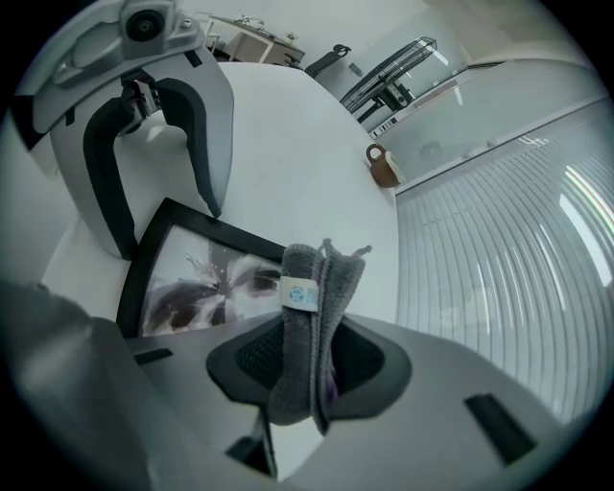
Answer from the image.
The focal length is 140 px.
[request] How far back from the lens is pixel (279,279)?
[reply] That's 0.120 m.
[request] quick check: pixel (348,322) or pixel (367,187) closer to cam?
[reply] Pixel (348,322) is closer to the camera.
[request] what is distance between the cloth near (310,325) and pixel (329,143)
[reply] 0.326 m or so.
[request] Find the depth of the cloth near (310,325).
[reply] It's roughly 0.082 m from the lens.
